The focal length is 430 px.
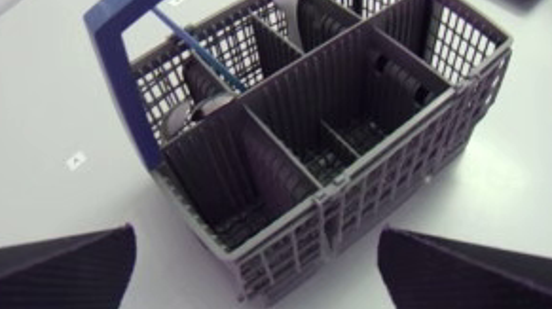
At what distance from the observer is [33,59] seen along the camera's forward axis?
18.38 inches

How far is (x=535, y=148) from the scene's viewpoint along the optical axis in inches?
12.67

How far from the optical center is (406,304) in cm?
9.6

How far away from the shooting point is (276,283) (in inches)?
9.72

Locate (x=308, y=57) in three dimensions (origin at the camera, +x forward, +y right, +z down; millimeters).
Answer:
(252, 20, -58)

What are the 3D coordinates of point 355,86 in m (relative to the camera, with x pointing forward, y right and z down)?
(0.299, 0.057, -0.048)

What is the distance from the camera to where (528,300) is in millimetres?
53

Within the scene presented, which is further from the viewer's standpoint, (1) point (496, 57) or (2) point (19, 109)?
(2) point (19, 109)

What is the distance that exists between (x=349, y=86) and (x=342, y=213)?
10.3 centimetres

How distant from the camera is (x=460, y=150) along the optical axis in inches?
12.65

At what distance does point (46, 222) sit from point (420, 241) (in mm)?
344

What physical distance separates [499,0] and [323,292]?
37.9 centimetres

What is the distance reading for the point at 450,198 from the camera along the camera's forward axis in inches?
12.24

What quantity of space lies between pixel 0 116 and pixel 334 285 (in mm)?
403

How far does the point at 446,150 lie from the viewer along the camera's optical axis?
0.289 metres

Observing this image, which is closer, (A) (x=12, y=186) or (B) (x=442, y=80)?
(B) (x=442, y=80)

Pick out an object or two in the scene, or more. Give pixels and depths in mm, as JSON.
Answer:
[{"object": "cutlery basket", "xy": [294, 234], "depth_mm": 211}]

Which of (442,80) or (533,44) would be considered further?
(533,44)
